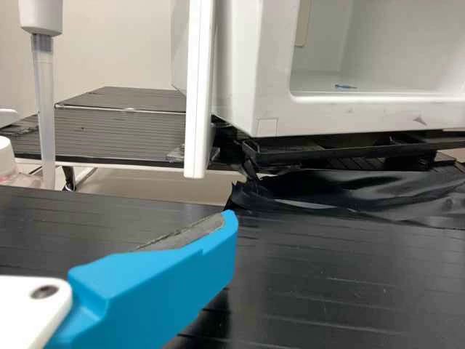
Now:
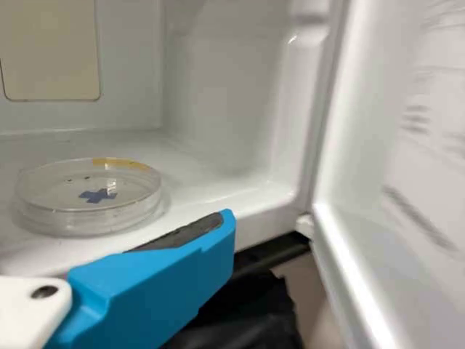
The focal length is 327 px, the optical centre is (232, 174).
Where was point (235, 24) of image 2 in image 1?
out of view
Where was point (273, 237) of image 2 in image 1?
[456, 125]
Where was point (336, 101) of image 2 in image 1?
out of view
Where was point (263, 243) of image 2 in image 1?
[447, 130]
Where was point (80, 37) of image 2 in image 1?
out of view
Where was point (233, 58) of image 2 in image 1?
out of view
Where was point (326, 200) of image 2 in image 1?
out of view
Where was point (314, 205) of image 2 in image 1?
out of view
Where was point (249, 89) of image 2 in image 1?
[442, 19]
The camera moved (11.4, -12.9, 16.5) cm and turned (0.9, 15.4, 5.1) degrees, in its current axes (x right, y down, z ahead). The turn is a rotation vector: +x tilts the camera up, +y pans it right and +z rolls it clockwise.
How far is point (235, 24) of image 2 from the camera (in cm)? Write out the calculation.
Same point in image 1: out of view, so can't triangulate
Depth ≈ 31.6 cm
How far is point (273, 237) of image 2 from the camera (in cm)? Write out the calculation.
Same point in image 1: (456, 125)
Lens distortion: small
Corrected for the turn = (456, 125) rotated by (-0.9, -15.4, -5.1) degrees = (340, 123)
Disparity in y = 123 - 237 = -114 px
Pixels from centre = 123 - 174 = -51 px
Depth = (focal length × move down - pixels from centre × move ahead) / disparity = (327 × (-12.9) - (-51) × 16.5) / (-114) = (-4218.3 - (-841.5)) / (-114) = -3376.8 / (-114) = 29.6 cm
